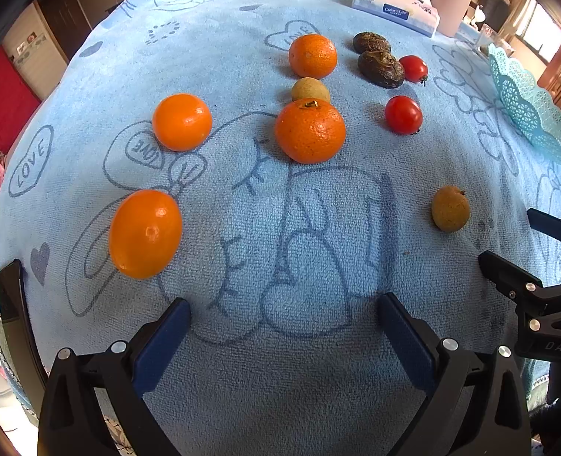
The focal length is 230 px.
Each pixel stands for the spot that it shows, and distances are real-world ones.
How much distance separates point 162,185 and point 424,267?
0.520 feet

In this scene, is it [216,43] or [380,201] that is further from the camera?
[216,43]

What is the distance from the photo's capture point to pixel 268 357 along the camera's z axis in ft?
0.310

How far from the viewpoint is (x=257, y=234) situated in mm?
113

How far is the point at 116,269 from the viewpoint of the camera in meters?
0.108

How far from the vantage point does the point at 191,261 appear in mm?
110

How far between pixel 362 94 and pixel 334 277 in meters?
0.138

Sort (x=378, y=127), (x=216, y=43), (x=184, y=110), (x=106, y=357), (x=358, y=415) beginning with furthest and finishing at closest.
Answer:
(x=216, y=43) → (x=378, y=127) → (x=184, y=110) → (x=358, y=415) → (x=106, y=357)

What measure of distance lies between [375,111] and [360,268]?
0.114m

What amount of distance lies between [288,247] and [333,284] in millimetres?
29

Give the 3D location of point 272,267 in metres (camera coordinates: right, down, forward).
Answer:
(-0.004, 0.019, 0.108)

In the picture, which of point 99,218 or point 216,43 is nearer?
point 99,218

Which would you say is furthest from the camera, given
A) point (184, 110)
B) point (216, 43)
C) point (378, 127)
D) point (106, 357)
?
point (216, 43)

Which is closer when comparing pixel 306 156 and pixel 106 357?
pixel 106 357

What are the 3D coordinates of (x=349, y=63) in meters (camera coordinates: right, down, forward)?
(0.061, -0.149, 0.159)

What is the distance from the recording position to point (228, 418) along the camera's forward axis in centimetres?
8.4

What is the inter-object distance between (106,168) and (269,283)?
0.147 m

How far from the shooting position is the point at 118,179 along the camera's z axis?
12.7 centimetres

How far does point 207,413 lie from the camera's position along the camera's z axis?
0.279 feet

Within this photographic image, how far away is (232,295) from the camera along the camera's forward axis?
0.104m

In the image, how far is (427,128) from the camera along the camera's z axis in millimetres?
137

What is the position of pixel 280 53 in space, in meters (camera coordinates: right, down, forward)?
(0.000, -0.157, 0.162)

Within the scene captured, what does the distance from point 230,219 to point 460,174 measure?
0.160m
